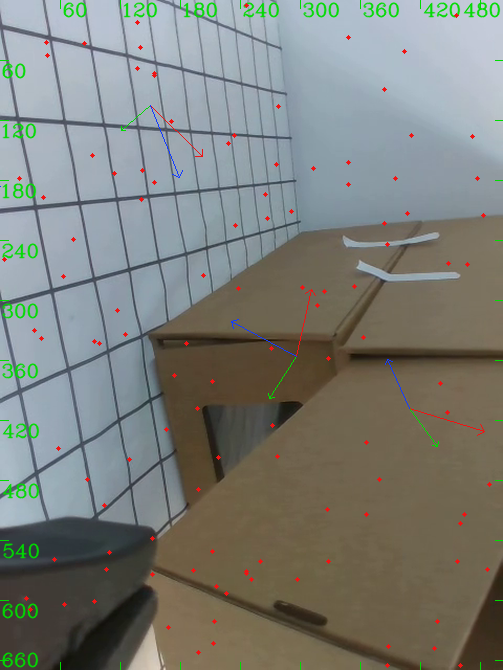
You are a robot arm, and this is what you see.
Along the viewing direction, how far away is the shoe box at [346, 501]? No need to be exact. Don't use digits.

Two hundred fifty-three millimetres.

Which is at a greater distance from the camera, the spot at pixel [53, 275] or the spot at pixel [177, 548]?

The spot at pixel [53, 275].

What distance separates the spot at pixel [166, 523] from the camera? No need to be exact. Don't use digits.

Four hundred seventy-three millimetres.

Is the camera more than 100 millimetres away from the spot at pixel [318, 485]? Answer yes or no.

Yes.

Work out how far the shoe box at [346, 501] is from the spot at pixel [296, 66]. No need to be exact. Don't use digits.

Five hundred seventy millimetres.

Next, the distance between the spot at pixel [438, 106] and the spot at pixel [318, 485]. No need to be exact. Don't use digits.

Five hundred millimetres.

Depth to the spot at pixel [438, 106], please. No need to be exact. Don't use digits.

Six hundred forty-one millimetres.

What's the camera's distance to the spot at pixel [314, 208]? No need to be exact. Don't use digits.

Seven hundred twenty-seven millimetres.

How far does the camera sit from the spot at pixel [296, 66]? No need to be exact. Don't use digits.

Six hundred ninety-nine millimetres.

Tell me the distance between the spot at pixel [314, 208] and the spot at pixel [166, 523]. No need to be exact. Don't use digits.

Four hundred five millimetres.

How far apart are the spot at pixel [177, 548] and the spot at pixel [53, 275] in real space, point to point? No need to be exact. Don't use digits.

One hundred eighty-nine millimetres.

